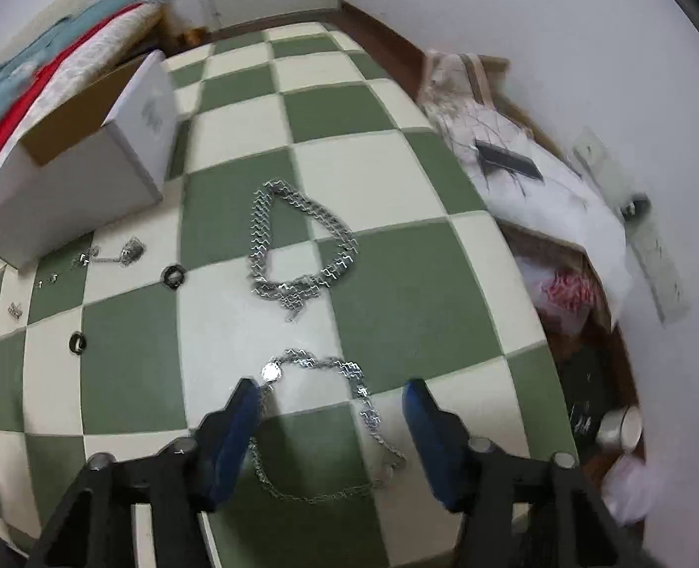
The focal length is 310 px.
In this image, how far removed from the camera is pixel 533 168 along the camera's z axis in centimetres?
53.7

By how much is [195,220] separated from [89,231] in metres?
0.097

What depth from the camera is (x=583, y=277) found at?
411 millimetres

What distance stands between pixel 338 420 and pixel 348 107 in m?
0.212

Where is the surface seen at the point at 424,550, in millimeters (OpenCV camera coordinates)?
(36, 115, 93)

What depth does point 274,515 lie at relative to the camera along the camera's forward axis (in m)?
0.100

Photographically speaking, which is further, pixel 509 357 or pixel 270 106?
pixel 270 106

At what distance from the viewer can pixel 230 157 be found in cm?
18.4

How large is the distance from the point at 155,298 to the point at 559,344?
2.408 ft

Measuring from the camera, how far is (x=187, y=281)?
0.145 meters

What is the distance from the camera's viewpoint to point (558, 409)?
0.120 meters

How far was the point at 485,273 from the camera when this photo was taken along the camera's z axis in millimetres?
150

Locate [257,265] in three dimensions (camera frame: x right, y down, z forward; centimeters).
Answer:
(-4.5, -0.9, 14.8)

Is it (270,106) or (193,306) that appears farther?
(270,106)

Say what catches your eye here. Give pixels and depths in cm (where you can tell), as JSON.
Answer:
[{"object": "white box", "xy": [84, 177], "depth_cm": 12.3}, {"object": "thicker chain", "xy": [298, 247]}, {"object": "green-and-cream checkered table", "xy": [124, 365], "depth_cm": 12.5}, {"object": "thin silver chain", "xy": [370, 418]}]

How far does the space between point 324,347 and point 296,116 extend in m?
0.170

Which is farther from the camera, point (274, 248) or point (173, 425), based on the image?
point (274, 248)

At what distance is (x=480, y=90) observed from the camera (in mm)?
603
